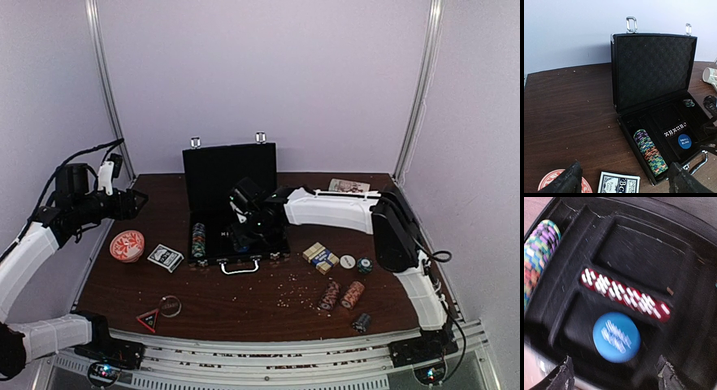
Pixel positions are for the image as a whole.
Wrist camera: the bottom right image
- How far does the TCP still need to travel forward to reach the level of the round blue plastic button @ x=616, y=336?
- 44 millimeters
